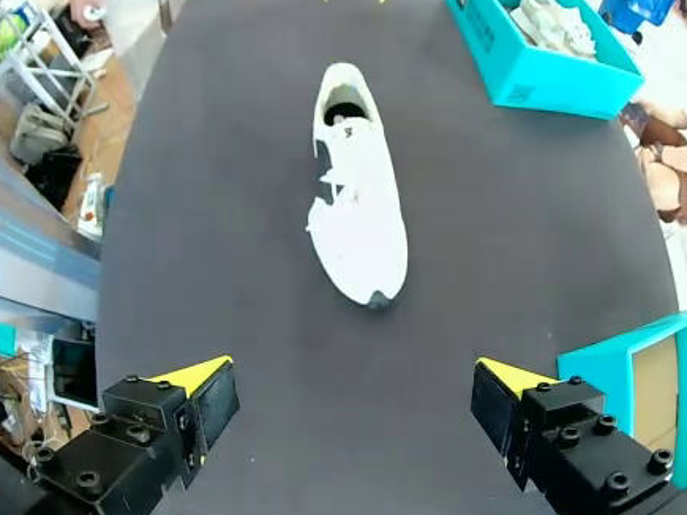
1. The spot at pixel (521, 57) — depth (m)?
Around 0.366 meters
2. Do you think the spot at pixel (300, 5) or the spot at pixel (337, 338) is closer to the camera?
The spot at pixel (337, 338)
3. How far off is the spot at pixel (365, 236) from whoever took this picture (m)?
Around 0.348 meters
4. What's the distance between the spot at pixel (457, 422) and the spot at pixel (627, 184) (m)?
Around 0.521 meters
